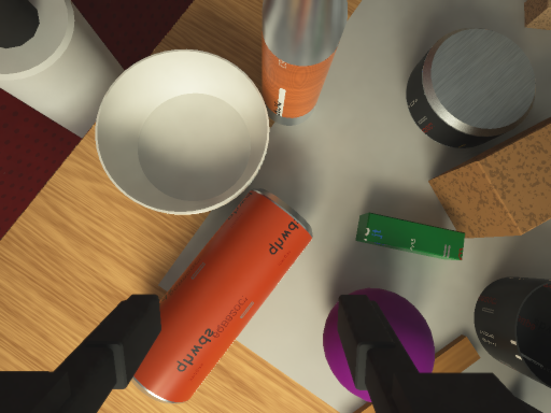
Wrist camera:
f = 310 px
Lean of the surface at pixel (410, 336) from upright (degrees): 64
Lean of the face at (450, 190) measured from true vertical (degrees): 0
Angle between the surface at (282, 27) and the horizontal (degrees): 72
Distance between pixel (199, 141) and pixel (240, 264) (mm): 109
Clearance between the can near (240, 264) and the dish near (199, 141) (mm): 3
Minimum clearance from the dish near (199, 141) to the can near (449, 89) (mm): 116
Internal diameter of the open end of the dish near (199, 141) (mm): 110
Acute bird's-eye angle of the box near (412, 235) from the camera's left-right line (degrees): 12
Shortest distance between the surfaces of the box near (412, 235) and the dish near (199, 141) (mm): 82
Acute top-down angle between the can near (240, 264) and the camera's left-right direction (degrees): 52
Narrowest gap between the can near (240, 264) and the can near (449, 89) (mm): 123
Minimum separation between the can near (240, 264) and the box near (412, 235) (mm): 37
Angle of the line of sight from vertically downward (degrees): 8
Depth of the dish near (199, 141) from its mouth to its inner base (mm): 35
